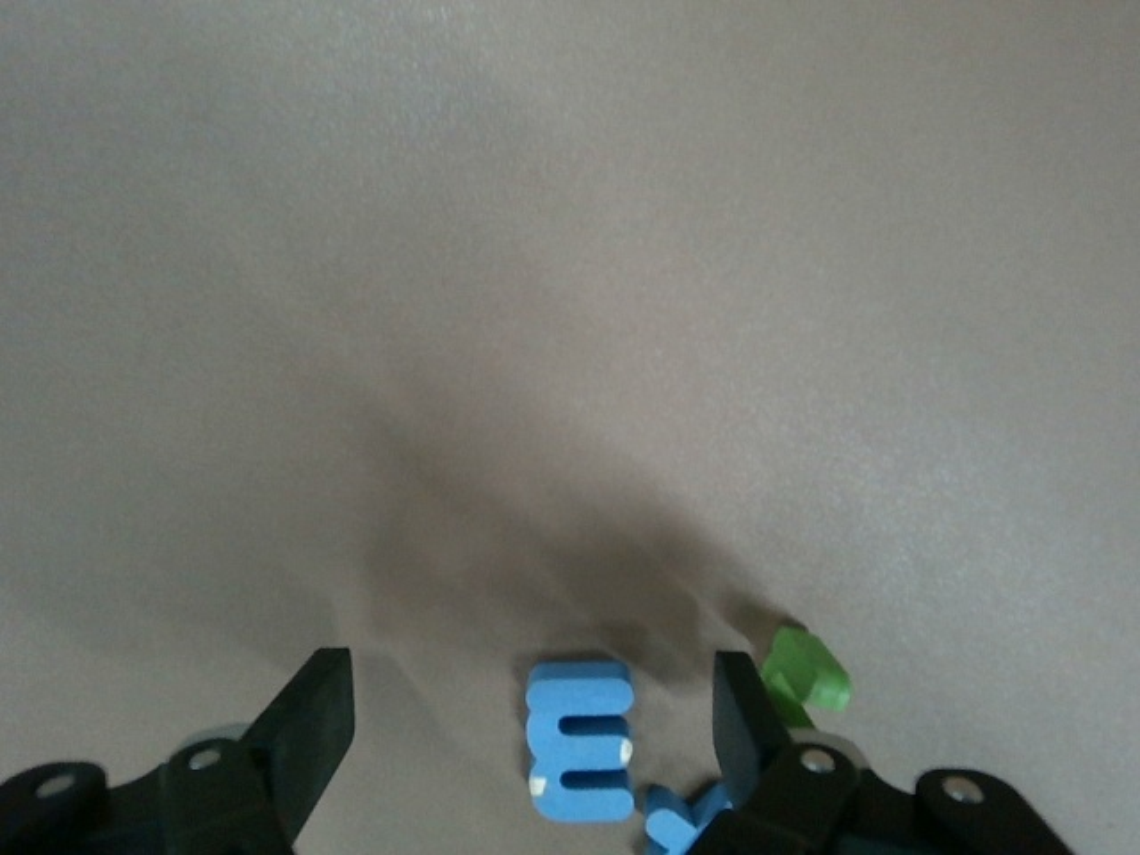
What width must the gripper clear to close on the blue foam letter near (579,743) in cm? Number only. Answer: 2.3
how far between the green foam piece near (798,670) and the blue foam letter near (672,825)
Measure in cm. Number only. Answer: 5.0
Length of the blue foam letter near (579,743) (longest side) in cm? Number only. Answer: 3.7
